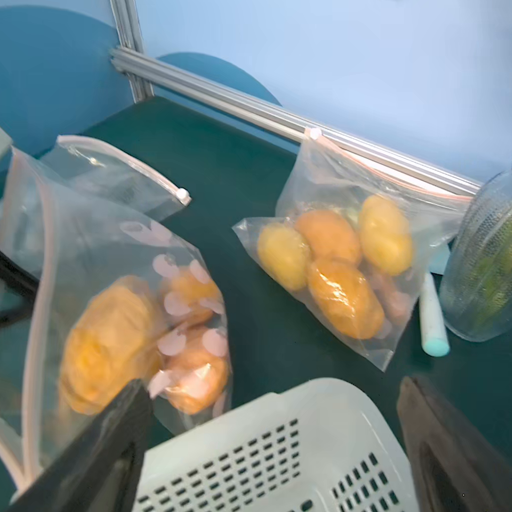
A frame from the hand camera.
What is the fingertip distance to the little white stick at 433,324 in inches?
Answer:
Roughly 13.2 inches
